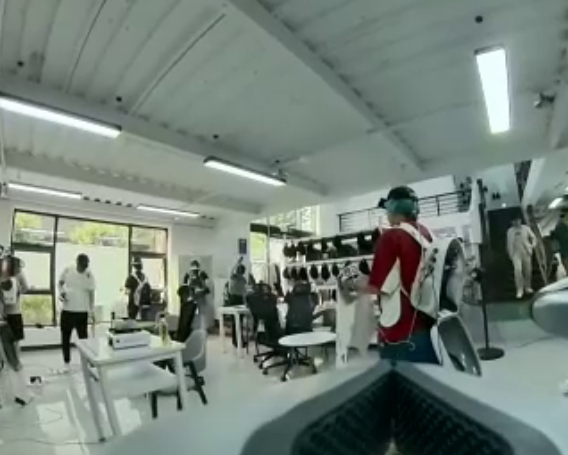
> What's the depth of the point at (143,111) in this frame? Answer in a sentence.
The point at (143,111) lies at roughly 2.77 metres from the camera.
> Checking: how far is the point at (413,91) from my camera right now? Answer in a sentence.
Measured from the camera, the point at (413,91) is 2.19 metres away.
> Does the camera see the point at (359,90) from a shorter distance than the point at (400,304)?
no
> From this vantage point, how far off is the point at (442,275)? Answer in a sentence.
The distance between the lens and the point at (442,275) is 1.15 metres.
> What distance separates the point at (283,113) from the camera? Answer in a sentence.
The distance from the camera to the point at (283,113) comes out to 2.81 metres.
